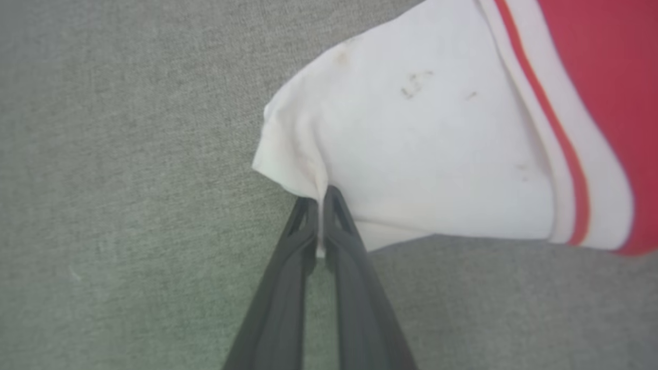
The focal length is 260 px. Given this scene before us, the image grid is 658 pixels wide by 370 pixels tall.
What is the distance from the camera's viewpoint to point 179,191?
107mm

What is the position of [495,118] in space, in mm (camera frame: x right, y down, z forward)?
(66, -27, 102)

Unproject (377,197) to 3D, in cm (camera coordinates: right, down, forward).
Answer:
(1.9, 0.5, 10.2)

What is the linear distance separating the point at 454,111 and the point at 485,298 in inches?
2.88

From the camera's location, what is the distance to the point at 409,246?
0.101 m

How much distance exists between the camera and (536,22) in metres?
0.104

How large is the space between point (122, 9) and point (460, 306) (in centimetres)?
20.0

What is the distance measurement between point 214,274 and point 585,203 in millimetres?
146

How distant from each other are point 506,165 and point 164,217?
13.7 cm

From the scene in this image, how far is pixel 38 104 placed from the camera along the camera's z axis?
4.59 inches

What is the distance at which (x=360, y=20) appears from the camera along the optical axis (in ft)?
0.363

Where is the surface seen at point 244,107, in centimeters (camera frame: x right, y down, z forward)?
(-3.6, -3.3, 10.9)

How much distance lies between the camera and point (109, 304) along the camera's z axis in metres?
0.105

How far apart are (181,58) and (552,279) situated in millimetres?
179

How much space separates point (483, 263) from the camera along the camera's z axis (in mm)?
99

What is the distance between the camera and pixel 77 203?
0.110m

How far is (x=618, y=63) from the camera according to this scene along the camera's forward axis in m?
0.099

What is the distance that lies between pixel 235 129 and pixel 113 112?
0.058 metres
